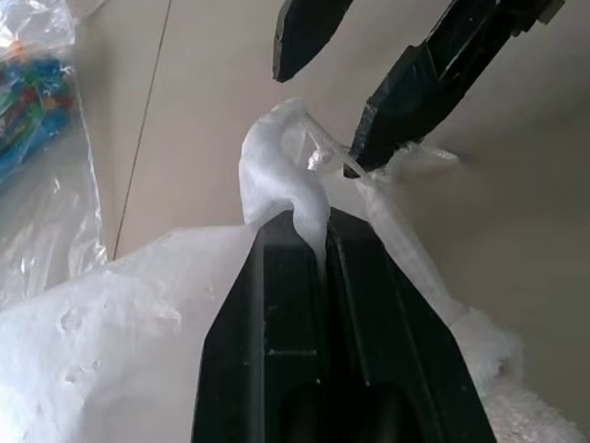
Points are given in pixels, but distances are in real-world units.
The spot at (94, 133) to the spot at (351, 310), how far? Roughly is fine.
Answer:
around 0.29 m
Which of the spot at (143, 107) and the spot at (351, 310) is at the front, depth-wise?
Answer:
the spot at (351, 310)
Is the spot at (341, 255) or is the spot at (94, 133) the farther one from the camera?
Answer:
the spot at (94, 133)
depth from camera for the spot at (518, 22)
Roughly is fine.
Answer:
around 0.16 m
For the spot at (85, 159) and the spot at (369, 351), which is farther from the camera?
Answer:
the spot at (85, 159)
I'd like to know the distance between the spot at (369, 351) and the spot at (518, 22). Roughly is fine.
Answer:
around 0.14 m
